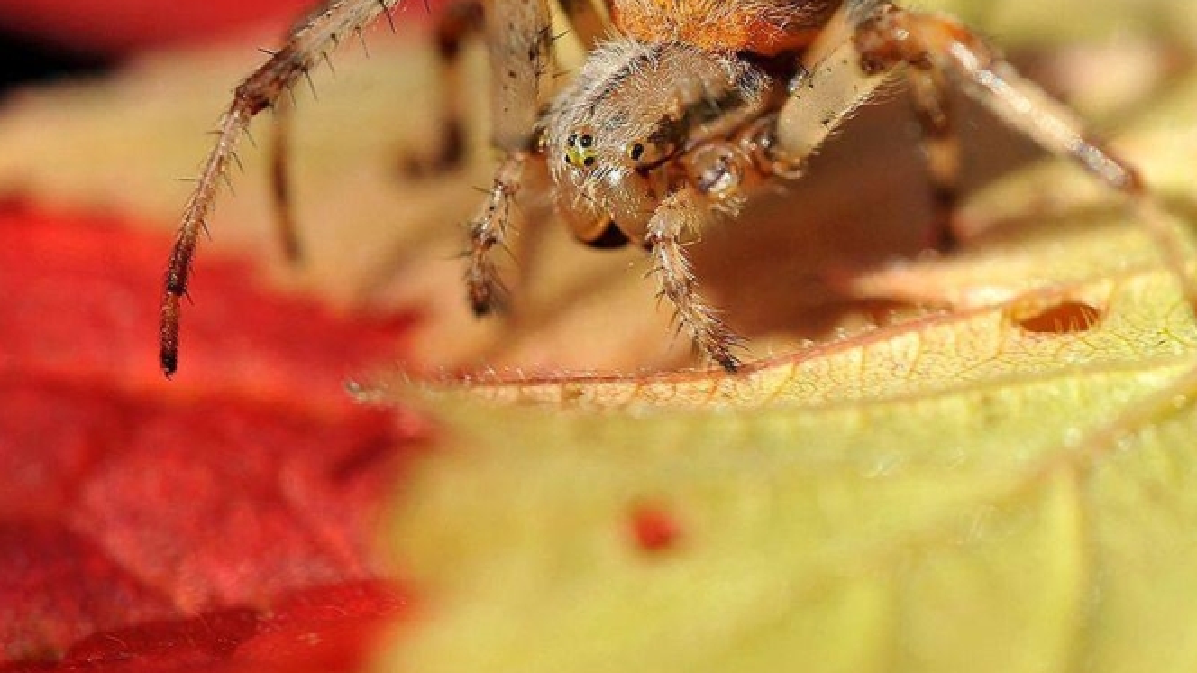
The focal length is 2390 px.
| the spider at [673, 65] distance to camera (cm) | 5.9 |
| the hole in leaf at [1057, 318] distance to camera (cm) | 5.2 |
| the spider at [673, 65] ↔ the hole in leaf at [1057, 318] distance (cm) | 1.2 |
